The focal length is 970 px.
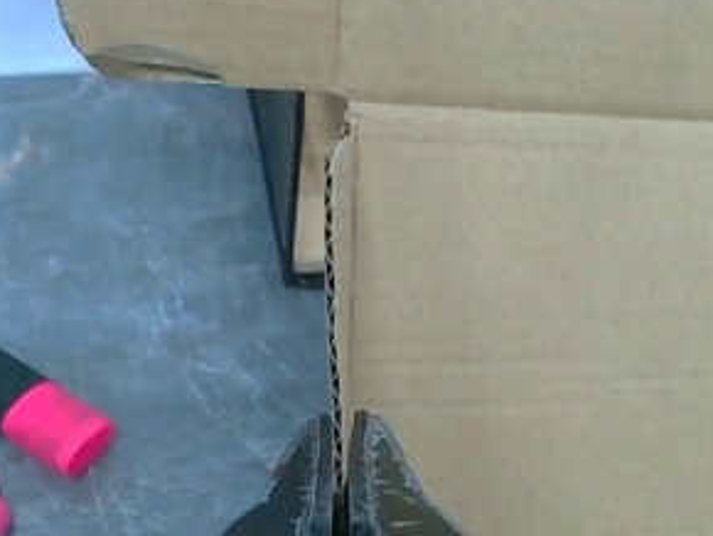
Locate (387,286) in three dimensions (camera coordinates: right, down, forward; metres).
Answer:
(0.006, 0.003, 0.173)

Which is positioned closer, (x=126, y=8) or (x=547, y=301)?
(x=126, y=8)

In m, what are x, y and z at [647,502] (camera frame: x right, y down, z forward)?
(0.057, 0.046, 0.187)

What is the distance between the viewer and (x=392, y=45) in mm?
167

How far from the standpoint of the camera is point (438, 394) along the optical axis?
0.18 m

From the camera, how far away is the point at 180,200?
1.517ft

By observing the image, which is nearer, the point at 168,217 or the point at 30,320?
the point at 30,320

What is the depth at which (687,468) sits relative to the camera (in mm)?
189

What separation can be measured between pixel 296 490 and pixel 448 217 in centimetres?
7.8

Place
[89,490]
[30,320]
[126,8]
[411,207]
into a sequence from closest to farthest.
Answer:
[126,8] < [411,207] < [89,490] < [30,320]

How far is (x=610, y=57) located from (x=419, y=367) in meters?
0.07

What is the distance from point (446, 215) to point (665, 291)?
0.156 feet

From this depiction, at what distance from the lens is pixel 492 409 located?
0.18 meters

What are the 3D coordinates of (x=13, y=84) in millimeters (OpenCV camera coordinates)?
(-182, -97, 516)

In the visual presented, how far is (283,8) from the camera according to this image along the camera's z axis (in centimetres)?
15.7

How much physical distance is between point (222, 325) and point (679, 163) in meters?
0.25

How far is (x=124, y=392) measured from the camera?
1.240 ft

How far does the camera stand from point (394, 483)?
4.46 inches

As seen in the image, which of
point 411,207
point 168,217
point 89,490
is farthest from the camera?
point 168,217

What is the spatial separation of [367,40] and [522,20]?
29mm

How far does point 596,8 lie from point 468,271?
0.172 ft

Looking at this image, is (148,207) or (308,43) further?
(148,207)

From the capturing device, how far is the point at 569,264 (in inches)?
7.18
